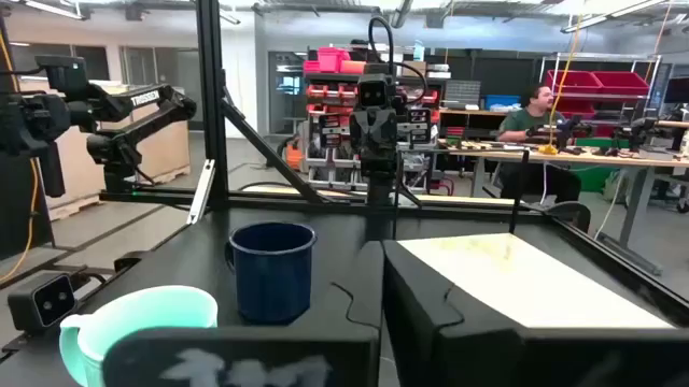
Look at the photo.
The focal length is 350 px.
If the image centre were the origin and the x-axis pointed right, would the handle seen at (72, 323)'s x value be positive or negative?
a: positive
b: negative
b
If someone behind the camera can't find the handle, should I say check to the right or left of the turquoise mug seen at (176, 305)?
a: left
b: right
a
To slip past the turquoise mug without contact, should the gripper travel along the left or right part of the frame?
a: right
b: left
a
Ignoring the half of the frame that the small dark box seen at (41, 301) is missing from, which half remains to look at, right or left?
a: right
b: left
b
